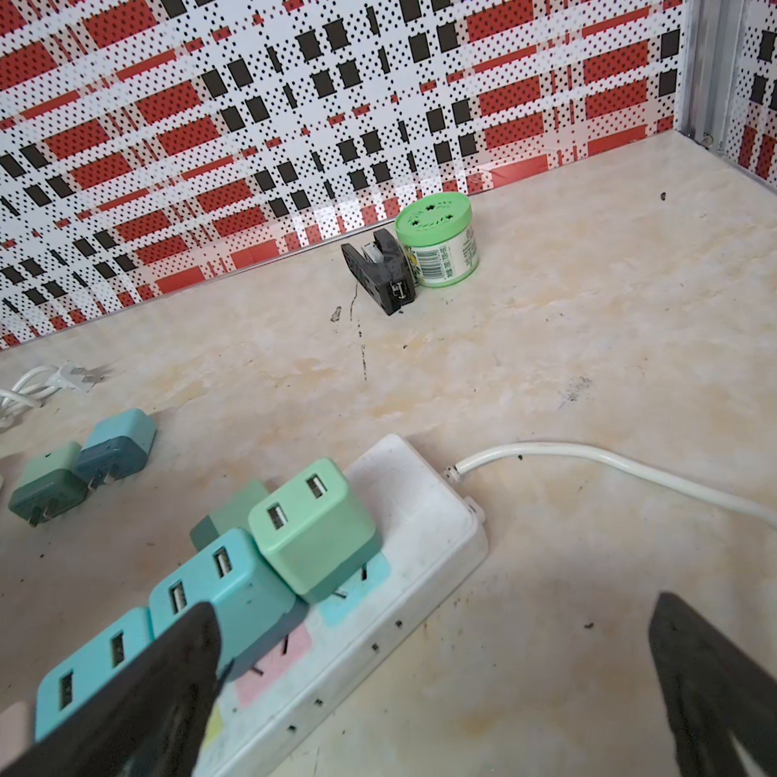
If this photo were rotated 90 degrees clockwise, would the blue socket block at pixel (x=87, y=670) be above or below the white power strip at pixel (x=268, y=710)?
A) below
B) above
B
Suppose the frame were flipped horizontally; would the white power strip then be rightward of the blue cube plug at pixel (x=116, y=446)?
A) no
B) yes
A
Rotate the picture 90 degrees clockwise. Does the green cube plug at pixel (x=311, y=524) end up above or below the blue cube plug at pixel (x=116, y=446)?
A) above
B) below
B
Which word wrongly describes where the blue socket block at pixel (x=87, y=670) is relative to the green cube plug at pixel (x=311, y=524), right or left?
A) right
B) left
A
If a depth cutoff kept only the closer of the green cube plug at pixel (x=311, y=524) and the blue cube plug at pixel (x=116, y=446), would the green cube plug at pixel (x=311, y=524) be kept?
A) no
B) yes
B
